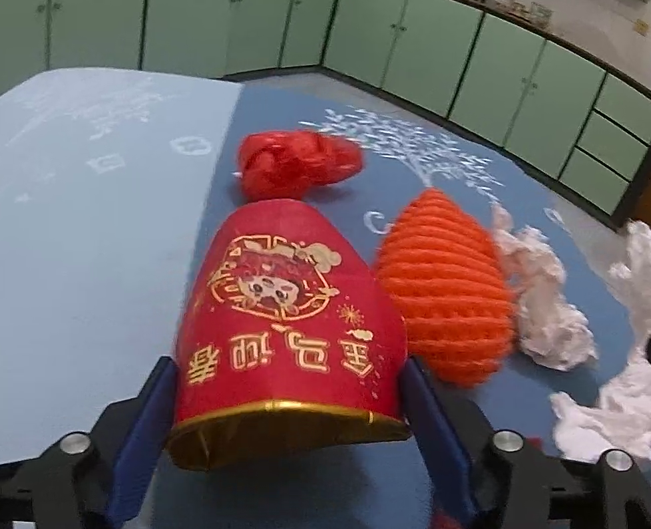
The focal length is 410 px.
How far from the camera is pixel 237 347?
97 mm

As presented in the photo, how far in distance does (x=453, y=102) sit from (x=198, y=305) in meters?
2.303

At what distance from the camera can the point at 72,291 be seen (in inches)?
6.38

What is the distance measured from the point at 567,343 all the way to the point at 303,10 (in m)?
2.369

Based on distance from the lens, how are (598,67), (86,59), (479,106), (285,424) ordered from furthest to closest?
(479,106) → (598,67) → (86,59) → (285,424)

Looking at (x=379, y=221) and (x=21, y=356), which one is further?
(x=379, y=221)

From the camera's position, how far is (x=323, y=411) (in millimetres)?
89

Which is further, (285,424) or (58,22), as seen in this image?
(58,22)

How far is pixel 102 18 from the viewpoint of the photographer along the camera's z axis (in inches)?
46.00

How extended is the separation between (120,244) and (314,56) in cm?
253.3

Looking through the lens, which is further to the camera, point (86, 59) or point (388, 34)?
point (388, 34)

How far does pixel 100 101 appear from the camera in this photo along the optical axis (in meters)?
0.317

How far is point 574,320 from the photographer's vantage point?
0.199 m

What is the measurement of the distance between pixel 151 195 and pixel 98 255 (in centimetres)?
6.1

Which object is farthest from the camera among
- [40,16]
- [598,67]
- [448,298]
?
[598,67]

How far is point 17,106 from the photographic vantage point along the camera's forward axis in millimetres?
283

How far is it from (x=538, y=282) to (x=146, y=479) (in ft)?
0.635

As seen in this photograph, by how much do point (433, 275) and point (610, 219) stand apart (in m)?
2.226

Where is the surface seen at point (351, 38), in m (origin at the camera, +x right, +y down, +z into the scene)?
(0.183, -1.391, 2.250)

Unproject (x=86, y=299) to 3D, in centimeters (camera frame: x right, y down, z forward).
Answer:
(-10.7, 1.7, 16.2)

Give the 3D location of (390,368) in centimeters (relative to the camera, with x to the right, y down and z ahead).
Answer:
(1.8, 2.9, 11.1)

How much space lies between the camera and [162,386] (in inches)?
3.67

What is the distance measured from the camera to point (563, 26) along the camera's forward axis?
6.173 ft
